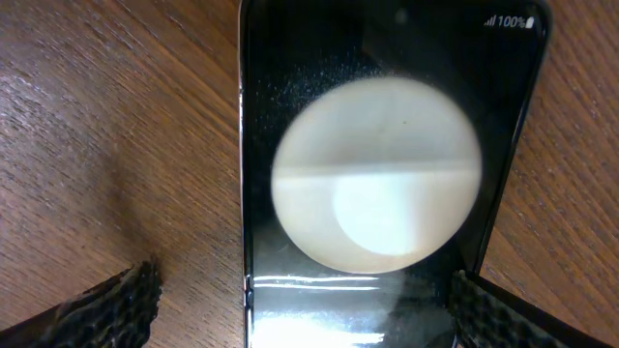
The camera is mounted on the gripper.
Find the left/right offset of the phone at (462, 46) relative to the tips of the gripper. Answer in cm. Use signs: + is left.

-3.9

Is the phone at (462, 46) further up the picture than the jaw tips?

yes

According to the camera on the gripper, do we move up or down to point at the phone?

up

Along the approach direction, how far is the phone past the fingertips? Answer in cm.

1.4

